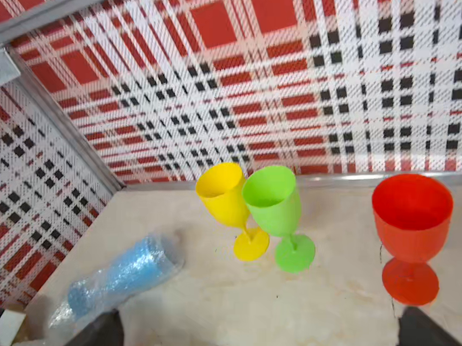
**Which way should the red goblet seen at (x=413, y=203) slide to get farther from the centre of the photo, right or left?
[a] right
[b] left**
a

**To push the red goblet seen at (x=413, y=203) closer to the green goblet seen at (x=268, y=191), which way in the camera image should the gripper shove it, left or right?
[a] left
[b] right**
a

